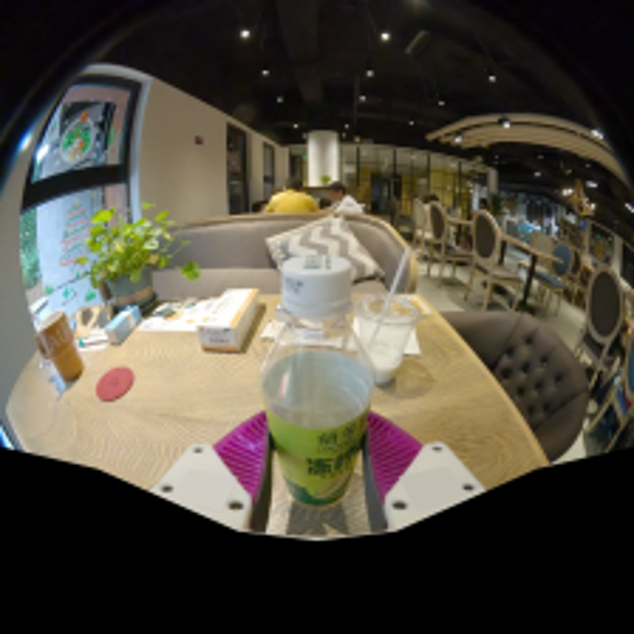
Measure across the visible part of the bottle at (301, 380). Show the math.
Actual size ~ 4.5 cm
Edge pixels: (261, 380), (372, 380)
Apparent size = 372 - 261 = 111 px
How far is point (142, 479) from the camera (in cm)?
17.1
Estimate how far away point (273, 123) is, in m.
3.78
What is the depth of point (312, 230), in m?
1.27
